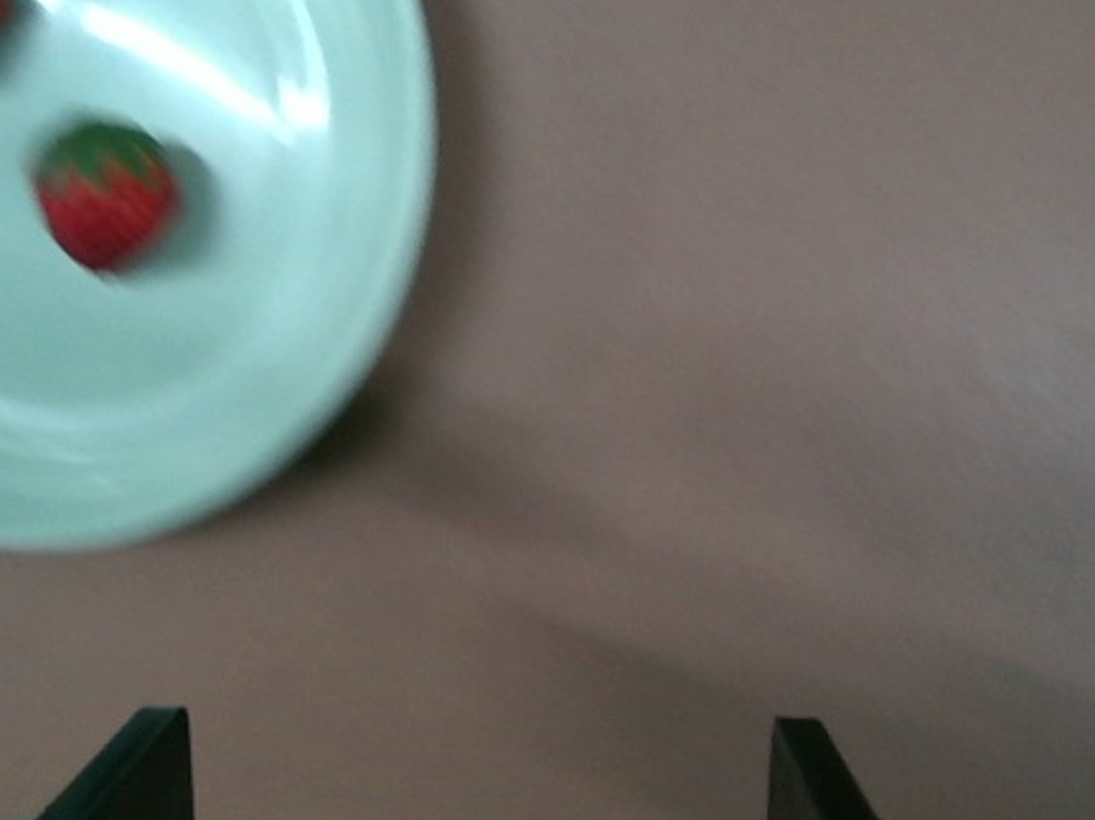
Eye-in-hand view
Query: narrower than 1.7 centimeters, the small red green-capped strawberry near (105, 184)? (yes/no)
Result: no
